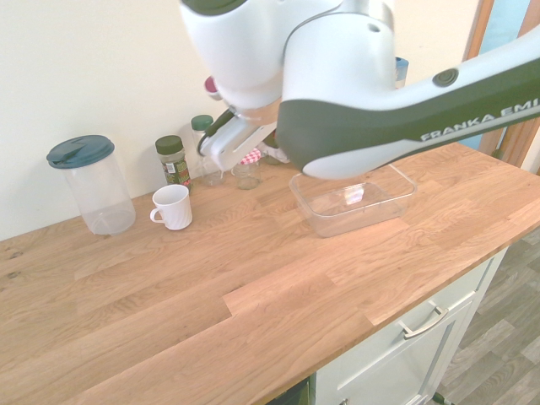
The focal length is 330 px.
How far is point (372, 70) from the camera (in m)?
0.244
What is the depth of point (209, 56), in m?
0.271
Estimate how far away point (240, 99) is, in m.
0.338
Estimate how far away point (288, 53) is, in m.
0.278
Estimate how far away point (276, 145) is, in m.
0.548
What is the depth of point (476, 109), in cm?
20.1
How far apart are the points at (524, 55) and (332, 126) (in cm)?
11.2
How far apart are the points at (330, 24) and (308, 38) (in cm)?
1.9
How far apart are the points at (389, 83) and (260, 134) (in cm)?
22.4
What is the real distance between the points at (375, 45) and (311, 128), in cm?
8.0
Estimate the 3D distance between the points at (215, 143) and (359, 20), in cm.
21.5
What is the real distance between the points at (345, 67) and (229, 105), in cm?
15.7
